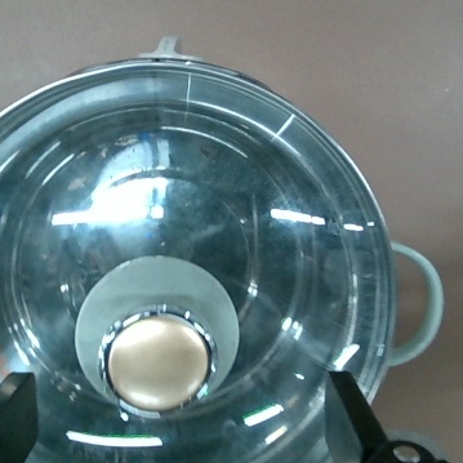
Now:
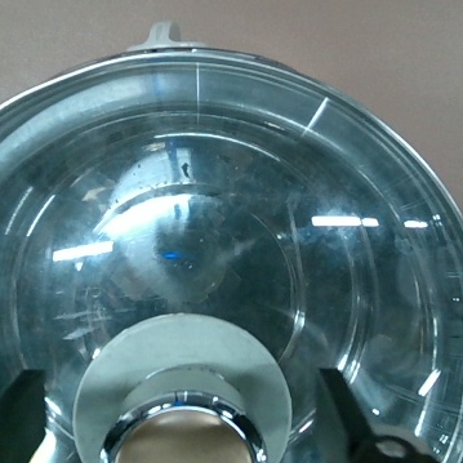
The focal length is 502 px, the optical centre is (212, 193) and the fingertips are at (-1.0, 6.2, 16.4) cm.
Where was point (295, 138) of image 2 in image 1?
[265, 142]
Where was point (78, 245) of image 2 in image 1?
[74, 211]
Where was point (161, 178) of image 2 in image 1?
[150, 162]
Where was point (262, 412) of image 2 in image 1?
[218, 335]
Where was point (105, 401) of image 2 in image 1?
[102, 315]
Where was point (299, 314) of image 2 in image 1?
[253, 286]
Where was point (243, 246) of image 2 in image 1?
[211, 226]
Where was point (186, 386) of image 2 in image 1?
[166, 303]
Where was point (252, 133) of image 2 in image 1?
[229, 133]
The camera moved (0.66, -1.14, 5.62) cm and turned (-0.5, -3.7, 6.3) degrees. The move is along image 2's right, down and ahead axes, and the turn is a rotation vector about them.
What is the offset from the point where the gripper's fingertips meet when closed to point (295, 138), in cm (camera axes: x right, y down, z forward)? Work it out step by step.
In image 1: (265, 142)
Lens distortion: small
Without the rotation = (265, 142) rotated by (0.5, 3.7, -6.3) degrees = (292, 130)
Parallax in y = 130 - 138 = -8 px, too small to triangulate
Estimated depth ≈ 17.6 cm
Right of the camera = (x - centre x) · depth / focal length = (295 - 212) · 17.6 / 502 = 2.9 cm
Down from the camera = (y - centre y) · depth / focal length = (138 - 193) · 17.6 / 502 = -1.9 cm
From the fingertips = (right, down, depth) - fingertips = (2.9, -1.9, 17.6) - (-1.0, 6.2, 16.4) = (3.9, -8.1, 1.2) cm
Between the fingers? no
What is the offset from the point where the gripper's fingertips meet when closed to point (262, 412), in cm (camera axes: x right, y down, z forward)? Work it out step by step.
In image 1: (218, 335)
Lens distortion: small
Without the rotation = (218, 335) rotated by (0.5, 3.7, -6.3) degrees = (266, 328)
Parallax in y = 328 - 412 = -84 px
Pixels from centre = 328 - 193 = 135 px
Depth = (focal length · move down - pixels from centre · move ahead) / parallax = (502 · (-1.14) - 135 · 5.62) / (-84) = (-572.28 - 758.7) / (-84) = -1330.98 / (-84) = 15.8 cm
Right of the camera = (x - centre x) · depth / focal length = (262 - 212) · 15.8 / 502 = 1.6 cm
Down from the camera = (y - centre y) · depth / focal length = (412 - 193) · 15.8 / 502 = 6.9 cm
From the fingertips = (right, down, depth) - fingertips = (1.6, 6.9, 15.8) - (-1.0, 6.2, 16.4) = (2.6, 0.7, -0.6) cm
Between the fingers? maybe
